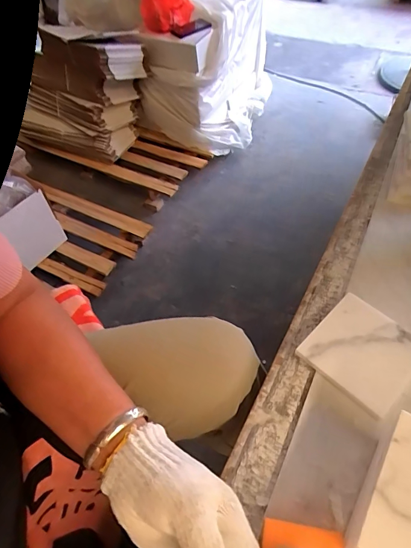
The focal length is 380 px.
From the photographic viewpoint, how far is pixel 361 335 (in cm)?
40.7

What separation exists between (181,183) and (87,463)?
1569mm

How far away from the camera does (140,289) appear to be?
152.0cm

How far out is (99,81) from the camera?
1.557m

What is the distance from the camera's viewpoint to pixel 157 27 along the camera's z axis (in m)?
1.504

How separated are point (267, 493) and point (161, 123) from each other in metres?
1.744

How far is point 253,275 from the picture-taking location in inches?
59.81

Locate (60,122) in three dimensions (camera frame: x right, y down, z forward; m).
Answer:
(-0.686, -0.720, 1.771)

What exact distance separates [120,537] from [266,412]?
312mm

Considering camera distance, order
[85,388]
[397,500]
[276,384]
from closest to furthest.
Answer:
[397,500], [85,388], [276,384]

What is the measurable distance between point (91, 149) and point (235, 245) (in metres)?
0.827

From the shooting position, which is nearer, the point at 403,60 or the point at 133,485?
the point at 133,485

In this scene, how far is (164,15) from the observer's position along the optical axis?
1.474 m

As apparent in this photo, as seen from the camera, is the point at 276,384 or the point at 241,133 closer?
the point at 276,384

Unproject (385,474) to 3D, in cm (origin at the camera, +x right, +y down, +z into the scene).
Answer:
(12.6, 14.0, 26.7)

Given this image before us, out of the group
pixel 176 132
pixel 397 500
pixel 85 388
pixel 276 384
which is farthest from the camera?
pixel 176 132

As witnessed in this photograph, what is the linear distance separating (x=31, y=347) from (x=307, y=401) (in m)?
0.271

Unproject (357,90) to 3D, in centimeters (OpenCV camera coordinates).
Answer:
(87.1, -105.0, 210.5)

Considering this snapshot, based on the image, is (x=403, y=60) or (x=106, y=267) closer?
(x=106, y=267)

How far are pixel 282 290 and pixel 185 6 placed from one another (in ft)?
4.004

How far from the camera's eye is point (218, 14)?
1542mm

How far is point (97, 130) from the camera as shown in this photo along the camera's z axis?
1.679 meters

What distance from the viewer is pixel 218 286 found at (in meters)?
1.496
